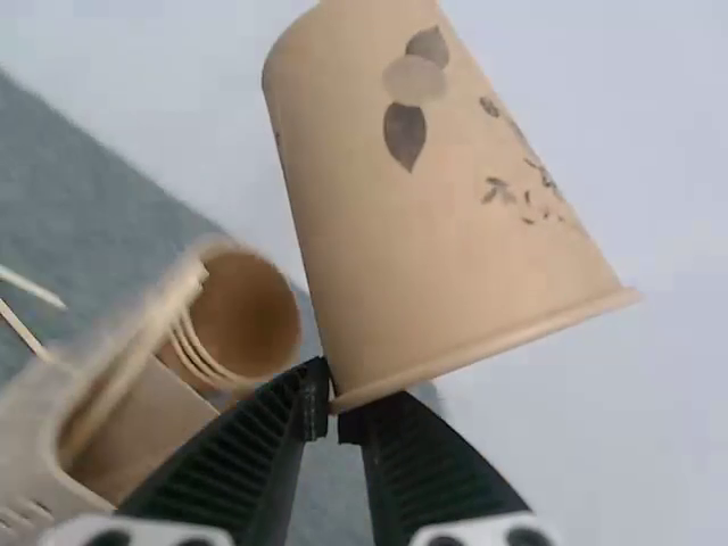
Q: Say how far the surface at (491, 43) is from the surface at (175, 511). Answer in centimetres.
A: 49.6 centimeters
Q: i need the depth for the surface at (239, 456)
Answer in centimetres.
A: 9.2 centimeters
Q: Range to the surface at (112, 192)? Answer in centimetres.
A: 48.5 centimeters
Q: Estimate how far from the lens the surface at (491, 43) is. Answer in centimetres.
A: 48.2 centimeters
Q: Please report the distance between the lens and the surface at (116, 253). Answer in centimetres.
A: 45.3 centimeters
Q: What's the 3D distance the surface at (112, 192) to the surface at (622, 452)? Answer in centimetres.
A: 57.8 centimeters
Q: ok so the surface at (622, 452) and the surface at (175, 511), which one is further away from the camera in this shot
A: the surface at (622, 452)
